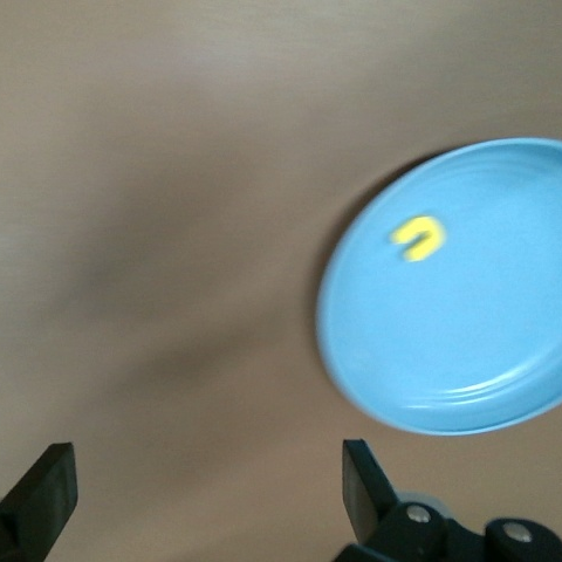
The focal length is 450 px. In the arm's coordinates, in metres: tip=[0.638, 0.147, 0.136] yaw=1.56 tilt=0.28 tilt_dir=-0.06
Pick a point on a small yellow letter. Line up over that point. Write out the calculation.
Small yellow letter: pixel (417, 237)
Where the gripper would land: (223, 292)
Gap right in the picture: about 0.118 m
Gap up in the picture: about 0.037 m
Picture right, in the arm's axes = (cos(yaw), sin(yaw)) = (cos(1.56), sin(1.56)) = (0.011, 1.000)
Picture up, in the arm's axes = (-sin(yaw), cos(yaw)) = (-1.000, 0.011)
Move = gap right * picture right + gap up * picture up = 0.118 * (0.011, 1.000) + 0.037 * (-1.000, 0.011) = (-0.036, 0.118) m
Target = tip + move = (0.638, 0.147) + (-0.036, 0.118) = (0.602, 0.265) m
Distance to move = sqrt((-0.036)^2 + 0.118^2) = 0.123 m
Lined up already (within 0.02 m)? 0.123 >= 0.02, so no
